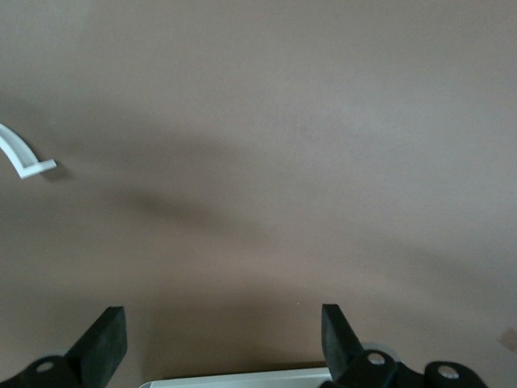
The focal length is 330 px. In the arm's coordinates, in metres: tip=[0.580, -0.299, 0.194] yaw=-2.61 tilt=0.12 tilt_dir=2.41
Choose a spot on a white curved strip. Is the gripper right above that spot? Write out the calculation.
White curved strip: pixel (27, 166)
Going straight down, the gripper lands at: (229, 208)
Error right in the image ~ -0.200 m
Error up in the image ~ 0.053 m
Image right, in the arm's axes = (cos(yaw), sin(yaw)) = (cos(-2.61), sin(-2.61)) = (-0.862, -0.507)
Image up, in the arm's axes = (-sin(yaw), cos(yaw)) = (0.507, -0.862)
Move = error right * image right + error up * image up = -0.200 * (-0.862, -0.507) + 0.053 * (0.507, -0.862) = (0.199, 0.056) m
Target = tip + move = (0.580, -0.299) + (0.199, 0.056) = (0.779, -0.243) m
Length of the move = sqrt(0.199**2 + 0.056**2) = 0.207 m
Lined up (within 0.02 m)? 0.207 >= 0.02, so no
